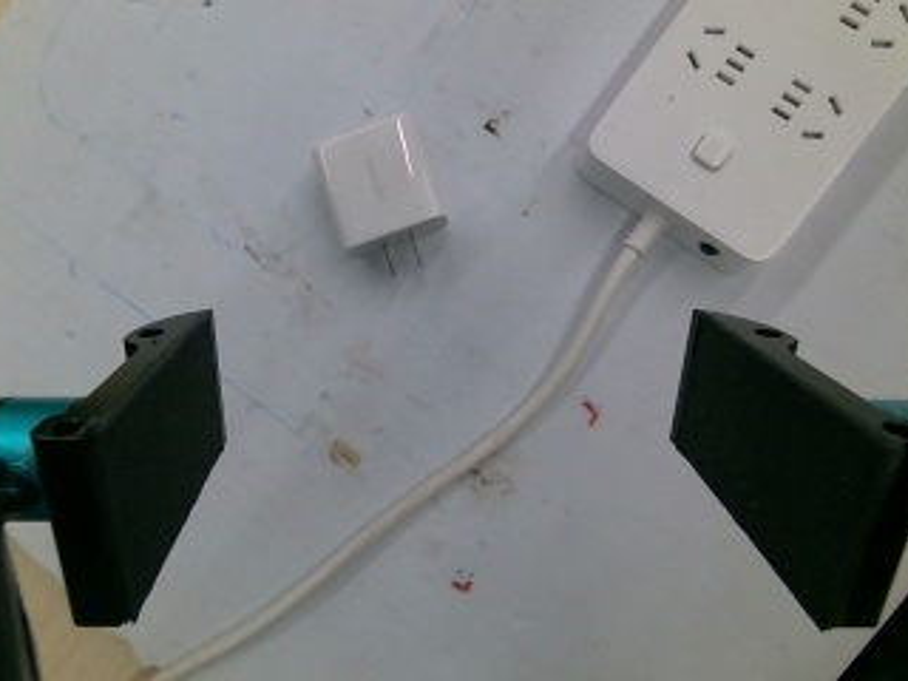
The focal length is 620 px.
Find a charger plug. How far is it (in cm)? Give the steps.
Location: (381, 185)
Opposite edges: (358, 128), (397, 237)
Span in pixels = √((397 − 358)² + (237 − 128)²) = 116 px
True span ≈ 4.9 cm
Depth = focal length × true span / span in pixels = 620 × 4.9 / 116 = 26.2 cm
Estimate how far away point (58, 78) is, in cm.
31.0
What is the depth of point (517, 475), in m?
0.271
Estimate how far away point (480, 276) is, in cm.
27.7
